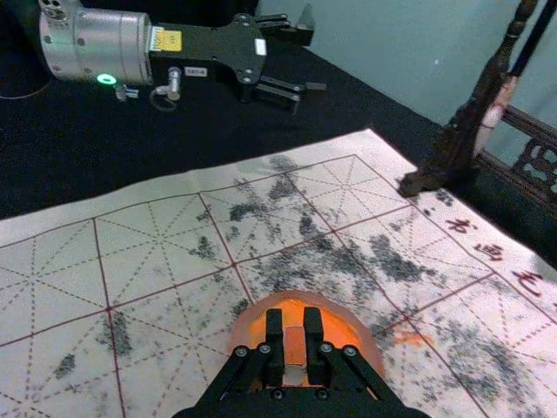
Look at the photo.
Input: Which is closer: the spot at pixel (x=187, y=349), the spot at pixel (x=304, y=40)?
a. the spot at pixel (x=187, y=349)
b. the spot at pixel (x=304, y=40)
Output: a
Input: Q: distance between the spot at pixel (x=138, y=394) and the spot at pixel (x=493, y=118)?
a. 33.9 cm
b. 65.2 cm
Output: a
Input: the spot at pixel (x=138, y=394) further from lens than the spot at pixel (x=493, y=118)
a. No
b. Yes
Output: a
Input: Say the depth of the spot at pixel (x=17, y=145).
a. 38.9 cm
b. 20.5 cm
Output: a
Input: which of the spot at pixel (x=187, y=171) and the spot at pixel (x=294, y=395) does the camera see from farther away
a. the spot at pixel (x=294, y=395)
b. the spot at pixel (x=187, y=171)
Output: b
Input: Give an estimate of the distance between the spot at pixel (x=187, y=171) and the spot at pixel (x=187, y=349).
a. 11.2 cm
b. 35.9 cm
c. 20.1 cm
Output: c
